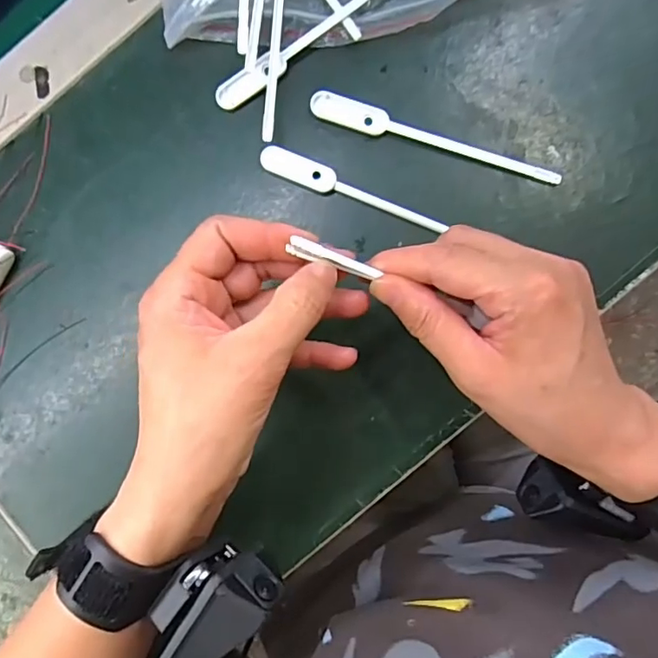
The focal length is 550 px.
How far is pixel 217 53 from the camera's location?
1.032 ft

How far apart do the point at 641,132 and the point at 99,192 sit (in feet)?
1.024

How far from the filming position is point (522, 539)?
339 mm

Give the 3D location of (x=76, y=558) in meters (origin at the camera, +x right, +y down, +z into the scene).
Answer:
(-0.101, 0.092, 0.218)

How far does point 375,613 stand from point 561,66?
324 mm

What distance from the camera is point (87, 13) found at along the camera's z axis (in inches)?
12.74

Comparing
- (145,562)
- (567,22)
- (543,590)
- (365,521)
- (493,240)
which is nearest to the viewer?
(145,562)

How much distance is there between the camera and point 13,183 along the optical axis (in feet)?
1.063

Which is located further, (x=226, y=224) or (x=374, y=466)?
(x=374, y=466)

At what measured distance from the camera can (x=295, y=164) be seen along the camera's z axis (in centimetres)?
31.0

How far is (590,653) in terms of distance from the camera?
0.227 meters

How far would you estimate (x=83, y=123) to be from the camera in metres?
0.325

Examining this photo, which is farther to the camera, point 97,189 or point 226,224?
point 97,189

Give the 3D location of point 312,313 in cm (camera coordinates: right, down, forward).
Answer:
(-0.7, -0.6, 22.4)

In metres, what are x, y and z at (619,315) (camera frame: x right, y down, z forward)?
(0.533, -0.025, 1.002)

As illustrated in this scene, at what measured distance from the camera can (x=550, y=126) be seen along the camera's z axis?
30.8 centimetres

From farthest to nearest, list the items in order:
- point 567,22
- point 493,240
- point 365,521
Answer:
point 365,521 > point 567,22 > point 493,240

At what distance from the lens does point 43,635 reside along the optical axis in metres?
0.238

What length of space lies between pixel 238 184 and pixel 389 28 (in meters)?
0.122

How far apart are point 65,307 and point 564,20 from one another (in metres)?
0.331

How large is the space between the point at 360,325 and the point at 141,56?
205mm

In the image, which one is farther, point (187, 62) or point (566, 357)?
point (187, 62)

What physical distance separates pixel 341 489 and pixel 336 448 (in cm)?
2.3
